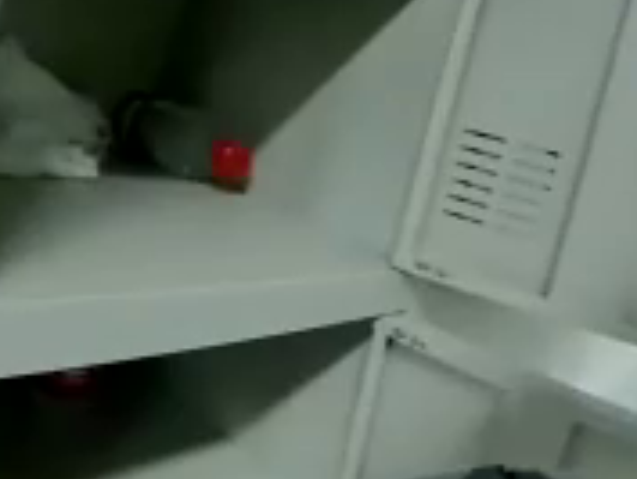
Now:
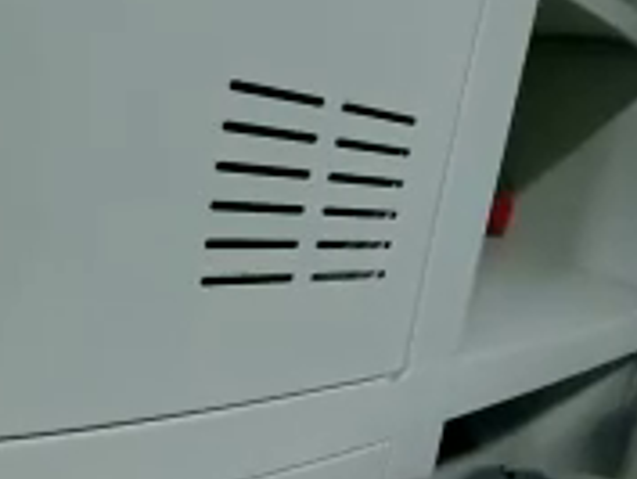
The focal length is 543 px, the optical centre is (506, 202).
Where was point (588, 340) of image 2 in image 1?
[222, 304]
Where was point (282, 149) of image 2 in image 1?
out of view
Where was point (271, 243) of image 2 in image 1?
out of view
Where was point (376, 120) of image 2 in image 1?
out of view
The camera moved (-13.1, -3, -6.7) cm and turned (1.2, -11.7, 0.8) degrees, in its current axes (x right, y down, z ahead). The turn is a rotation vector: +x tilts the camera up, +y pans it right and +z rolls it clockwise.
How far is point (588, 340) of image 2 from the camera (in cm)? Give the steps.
Match in image 1: (222, 304)
Lens distortion: too large to triangulate
Depth by eye: about 32.3 cm
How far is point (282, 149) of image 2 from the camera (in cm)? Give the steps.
Match in image 1: out of view, so can't triangulate
Depth by eye: about 15.0 cm
